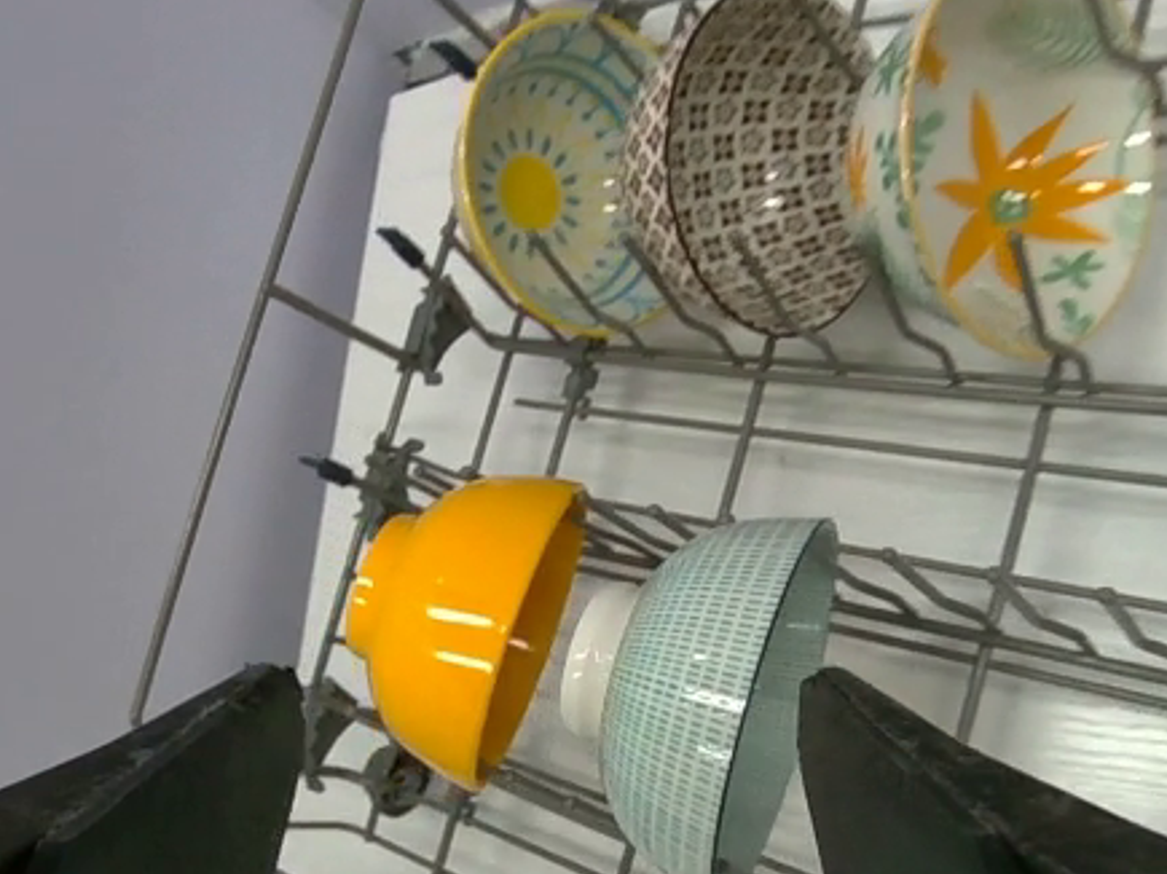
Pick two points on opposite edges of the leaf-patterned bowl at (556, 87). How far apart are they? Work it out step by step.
True span: about 11.4 cm
Opposite edges: (552, 11), (559, 328)
Span in pixels = sqrt((559 - 552)^2 + (328 - 11)^2) = 317 px
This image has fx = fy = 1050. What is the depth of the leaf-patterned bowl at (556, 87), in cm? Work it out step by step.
Distance = focal length * true span / span in pixels = 1050 * 11.4 / 317 = 37.8 cm
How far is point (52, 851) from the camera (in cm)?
8.4
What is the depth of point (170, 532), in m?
0.547
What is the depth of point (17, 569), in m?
0.485
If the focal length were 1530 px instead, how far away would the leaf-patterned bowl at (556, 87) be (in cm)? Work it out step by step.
Distance = focal length * true span / span in pixels = 1530 * 11.4 / 317 = 55.0 cm
